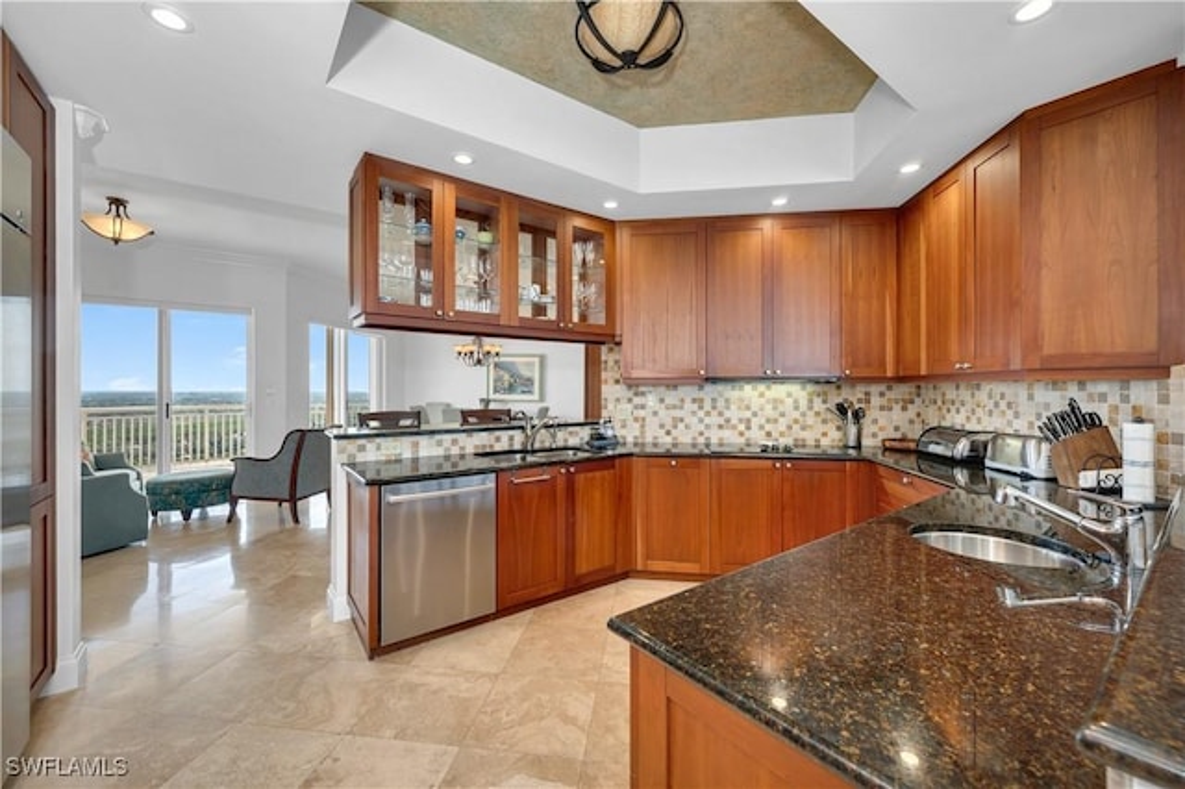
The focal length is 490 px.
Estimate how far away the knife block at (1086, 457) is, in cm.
189.6
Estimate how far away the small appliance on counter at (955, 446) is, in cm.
263.9
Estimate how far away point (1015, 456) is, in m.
2.23
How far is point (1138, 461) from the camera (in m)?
1.62
